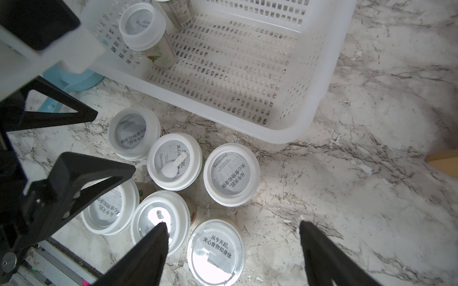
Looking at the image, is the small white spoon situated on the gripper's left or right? From what I can see, left.
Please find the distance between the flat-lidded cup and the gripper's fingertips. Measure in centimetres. The flat-lidded cup is 12.3cm away.
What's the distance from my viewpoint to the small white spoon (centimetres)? It's 20.8cm away.
